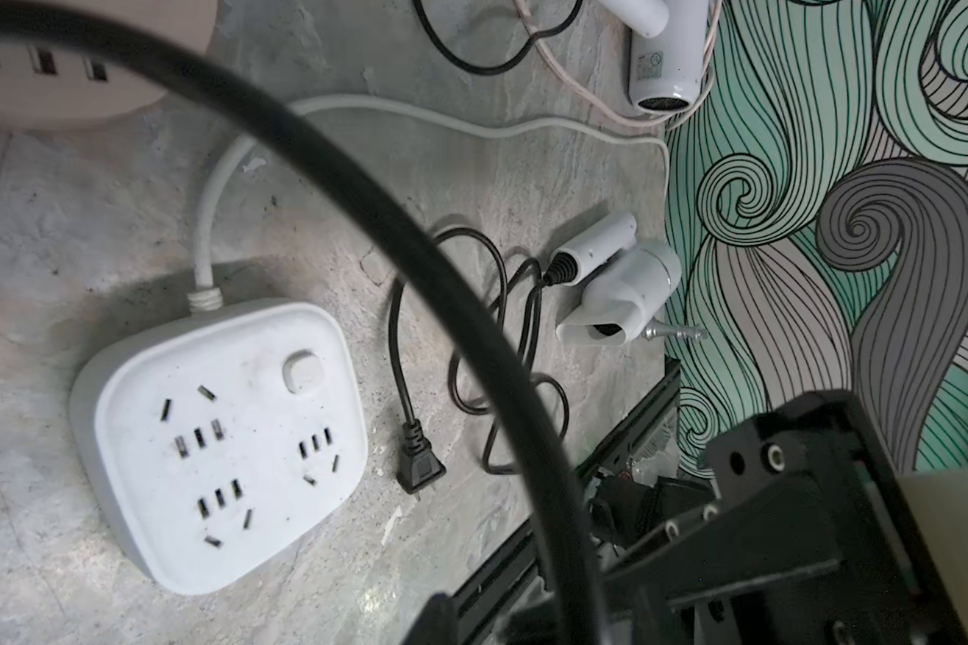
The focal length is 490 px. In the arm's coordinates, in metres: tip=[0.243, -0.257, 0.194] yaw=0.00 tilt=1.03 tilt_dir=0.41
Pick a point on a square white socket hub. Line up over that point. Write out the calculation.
Square white socket hub: pixel (216, 408)
Spot straight below the gripper: (181, 446)
Offset right in the picture ~ 0.012 m
Offset up in the picture ~ 0.010 m
Picture right, in the arm's axes = (cos(yaw), sin(yaw)) = (cos(0.00), sin(0.00)) = (1.000, 0.000)
Picture up, in the arm's axes = (-sin(yaw), cos(yaw)) = (0.000, 1.000)
Move = offset right * picture right + offset up * picture up = 0.012 * (1.000, 0.000) + 0.010 * (0.000, 1.000) = (0.012, 0.010) m
Target = tip + move = (0.243, -0.257) + (0.012, 0.010) = (0.255, -0.247) m
Length of the move = sqrt(0.012**2 + 0.010**2) = 0.016 m
Already lined up (within 0.02 m)? 0.016 < 0.02, so yes
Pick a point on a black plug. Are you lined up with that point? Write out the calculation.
Black plug: pixel (422, 467)
Spot straight below the gripper: (181, 446)
Offset right in the picture ~ 0.128 m
Offset up in the picture ~ -0.054 m
Picture right, in the arm's axes = (cos(yaw), sin(yaw)) = (cos(0.00), sin(0.00)) = (1.000, 0.000)
Picture up, in the arm's axes = (-sin(yaw), cos(yaw)) = (0.000, 1.000)
Move = offset right * picture right + offset up * picture up = 0.128 * (1.000, 0.000) + (-0.054) * (0.000, 1.000) = (0.128, -0.054) m
Target = tip + move = (0.243, -0.257) + (0.128, -0.054) = (0.371, -0.311) m
Length of the move = sqrt(0.128**2 + (-0.054)**2) = 0.139 m
Lined up (within 0.02 m)? 0.139 >= 0.02, so no
